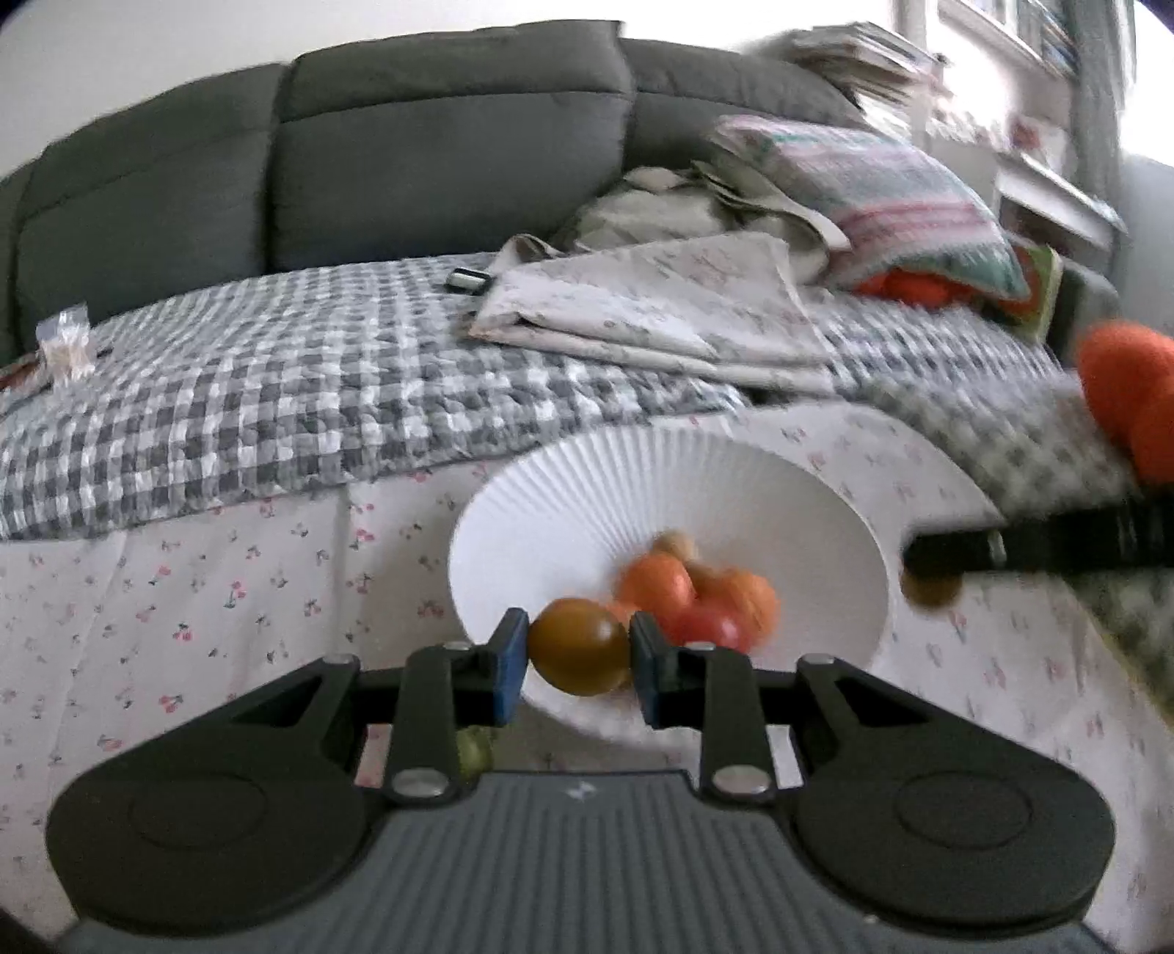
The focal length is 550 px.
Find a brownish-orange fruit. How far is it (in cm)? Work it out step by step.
Location: (578, 645)
Opposite edges: (579, 598), (579, 696)
Size in the image = 696 - 598 = 98 px
Real size ≈ 2.7 cm
Depth = focal length · real size / size in the image = 550 · 2.7 / 98 = 15.2 cm
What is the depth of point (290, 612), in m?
0.265
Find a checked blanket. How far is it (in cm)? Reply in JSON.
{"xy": [257, 396], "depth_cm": 35.3}
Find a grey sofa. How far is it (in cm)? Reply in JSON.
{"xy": [441, 147], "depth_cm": 69.4}
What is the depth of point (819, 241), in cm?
51.4
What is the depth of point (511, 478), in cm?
30.3
